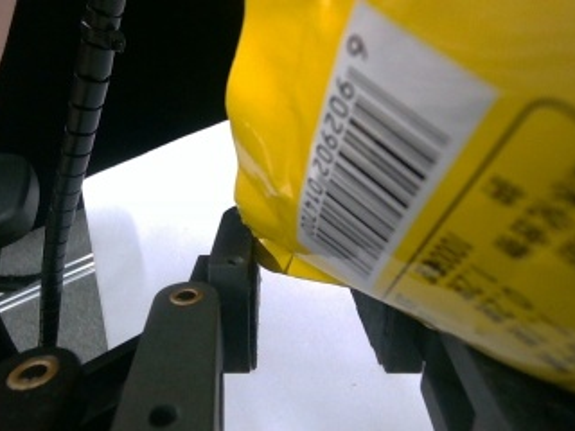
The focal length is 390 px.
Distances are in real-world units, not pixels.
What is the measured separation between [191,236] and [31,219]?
0.341 feet

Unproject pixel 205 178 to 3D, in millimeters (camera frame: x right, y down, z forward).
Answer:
(-70, -32, 333)

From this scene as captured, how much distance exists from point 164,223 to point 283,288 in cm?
11.6

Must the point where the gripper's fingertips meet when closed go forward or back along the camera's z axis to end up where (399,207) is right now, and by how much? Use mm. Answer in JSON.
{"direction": "back", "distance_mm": 57}

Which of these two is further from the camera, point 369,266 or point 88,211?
point 88,211

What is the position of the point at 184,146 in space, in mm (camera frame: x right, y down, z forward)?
(-99, -67, 372)

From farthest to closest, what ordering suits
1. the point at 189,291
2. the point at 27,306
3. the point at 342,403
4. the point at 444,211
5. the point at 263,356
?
the point at 27,306
the point at 263,356
the point at 342,403
the point at 189,291
the point at 444,211

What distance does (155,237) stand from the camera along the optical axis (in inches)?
11.60

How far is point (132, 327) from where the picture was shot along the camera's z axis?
244mm

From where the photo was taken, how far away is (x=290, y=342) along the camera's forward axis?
0.732 feet

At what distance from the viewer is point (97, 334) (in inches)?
38.80

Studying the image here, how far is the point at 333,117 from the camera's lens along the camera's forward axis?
0.183 ft

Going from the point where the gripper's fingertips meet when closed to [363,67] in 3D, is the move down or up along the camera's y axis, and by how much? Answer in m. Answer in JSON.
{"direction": "up", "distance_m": 0.025}

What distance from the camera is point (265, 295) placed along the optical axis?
0.809ft

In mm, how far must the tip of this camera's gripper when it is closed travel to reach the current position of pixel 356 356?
126

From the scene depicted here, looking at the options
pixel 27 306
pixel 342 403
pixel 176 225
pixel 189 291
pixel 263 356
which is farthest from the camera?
pixel 27 306

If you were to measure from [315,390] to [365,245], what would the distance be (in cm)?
16.3

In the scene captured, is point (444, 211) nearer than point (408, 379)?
Yes

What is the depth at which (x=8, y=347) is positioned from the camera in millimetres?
295

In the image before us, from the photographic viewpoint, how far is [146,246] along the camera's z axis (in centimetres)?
28.9

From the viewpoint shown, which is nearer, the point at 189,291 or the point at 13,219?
the point at 189,291

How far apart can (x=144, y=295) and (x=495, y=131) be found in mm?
255

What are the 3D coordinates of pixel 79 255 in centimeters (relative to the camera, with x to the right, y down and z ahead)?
(-63.9, 12.4, 117.7)

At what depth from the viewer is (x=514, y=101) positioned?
0.040 m

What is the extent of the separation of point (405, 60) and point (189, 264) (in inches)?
9.70

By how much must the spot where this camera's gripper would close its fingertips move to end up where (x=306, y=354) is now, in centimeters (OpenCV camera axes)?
(0.5, 7.1, 10.4)
